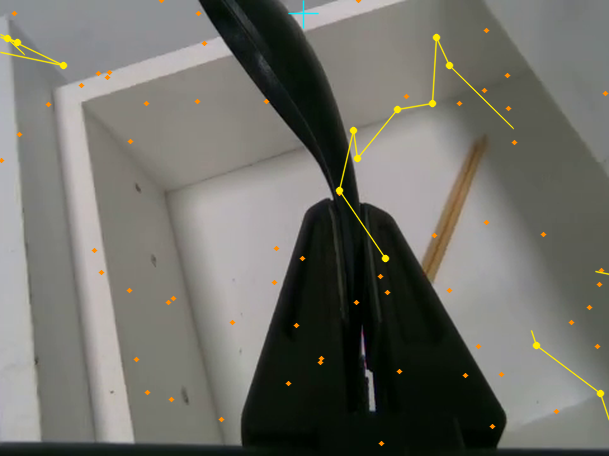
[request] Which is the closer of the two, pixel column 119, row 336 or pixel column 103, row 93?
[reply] Pixel column 119, row 336
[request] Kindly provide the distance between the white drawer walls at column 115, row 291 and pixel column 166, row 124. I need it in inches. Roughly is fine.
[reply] About 5 inches
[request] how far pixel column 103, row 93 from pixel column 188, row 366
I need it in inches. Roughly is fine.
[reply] About 8 inches
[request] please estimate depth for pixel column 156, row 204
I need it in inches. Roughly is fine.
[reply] About 14 inches
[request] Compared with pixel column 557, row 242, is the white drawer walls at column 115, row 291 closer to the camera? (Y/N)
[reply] Y
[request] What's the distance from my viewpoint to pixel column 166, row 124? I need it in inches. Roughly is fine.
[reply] About 12 inches
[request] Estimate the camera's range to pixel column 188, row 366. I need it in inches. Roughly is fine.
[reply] About 12 inches
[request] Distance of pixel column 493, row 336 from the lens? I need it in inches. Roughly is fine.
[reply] About 13 inches
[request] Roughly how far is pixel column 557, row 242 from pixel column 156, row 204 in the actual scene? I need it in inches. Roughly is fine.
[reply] About 14 inches
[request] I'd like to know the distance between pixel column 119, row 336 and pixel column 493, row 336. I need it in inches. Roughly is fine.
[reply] About 11 inches
